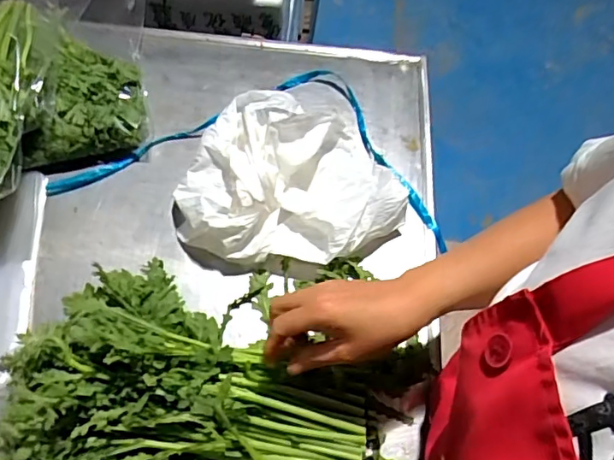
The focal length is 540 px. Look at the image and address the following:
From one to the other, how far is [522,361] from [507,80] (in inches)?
68.18

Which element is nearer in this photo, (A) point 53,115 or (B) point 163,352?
(B) point 163,352

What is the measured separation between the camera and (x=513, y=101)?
177.8cm

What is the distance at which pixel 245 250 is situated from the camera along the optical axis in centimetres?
56.3

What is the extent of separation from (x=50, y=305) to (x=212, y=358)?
0.190 m

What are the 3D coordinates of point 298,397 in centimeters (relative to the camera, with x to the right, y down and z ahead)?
(-0.8, 15.0, 48.6)

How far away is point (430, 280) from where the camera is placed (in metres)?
0.434

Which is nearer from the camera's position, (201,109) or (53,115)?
(53,115)

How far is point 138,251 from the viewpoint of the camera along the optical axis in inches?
23.15

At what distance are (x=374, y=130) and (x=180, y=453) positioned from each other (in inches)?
16.77

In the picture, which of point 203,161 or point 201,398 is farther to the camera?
point 203,161

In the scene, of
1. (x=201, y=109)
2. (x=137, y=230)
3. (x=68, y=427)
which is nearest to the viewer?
(x=68, y=427)

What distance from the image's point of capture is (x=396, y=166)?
25.55 inches

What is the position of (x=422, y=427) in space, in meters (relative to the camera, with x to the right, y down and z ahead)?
(0.108, 0.186, 0.506)

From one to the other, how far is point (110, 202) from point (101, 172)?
0.040 m

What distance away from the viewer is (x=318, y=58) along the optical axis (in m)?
0.710

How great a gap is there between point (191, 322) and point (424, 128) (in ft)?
1.226

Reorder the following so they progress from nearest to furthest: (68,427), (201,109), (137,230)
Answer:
(68,427) → (137,230) → (201,109)

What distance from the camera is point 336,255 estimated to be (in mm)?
553

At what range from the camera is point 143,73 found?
0.676 meters

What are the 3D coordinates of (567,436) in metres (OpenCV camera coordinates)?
(0.119, 0.094, 0.246)

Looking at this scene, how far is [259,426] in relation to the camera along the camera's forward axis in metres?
0.461

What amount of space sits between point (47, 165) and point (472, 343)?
516 mm
